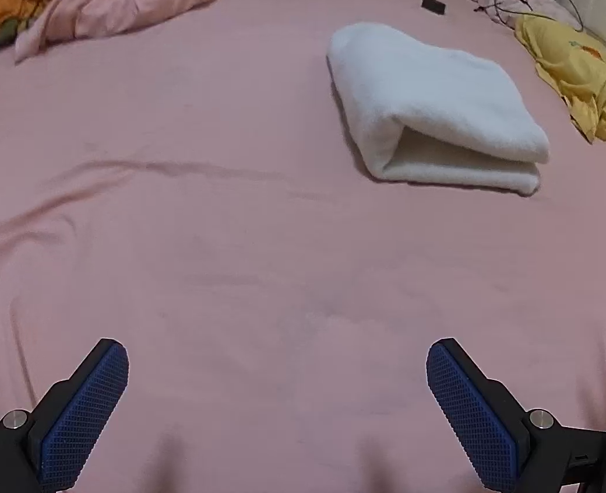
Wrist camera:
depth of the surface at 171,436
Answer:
It's about 17.0 centimetres away.
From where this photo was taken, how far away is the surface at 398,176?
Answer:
Roughly 31.4 centimetres from the viewpoint.
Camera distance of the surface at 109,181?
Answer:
I'd estimate 28.3 centimetres.
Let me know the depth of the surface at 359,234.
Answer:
Roughly 26.9 centimetres.
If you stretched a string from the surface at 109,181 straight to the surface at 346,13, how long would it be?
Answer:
About 65.6 centimetres.
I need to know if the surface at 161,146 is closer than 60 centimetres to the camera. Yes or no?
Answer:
yes
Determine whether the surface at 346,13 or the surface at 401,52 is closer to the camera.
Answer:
The surface at 401,52 is closest.
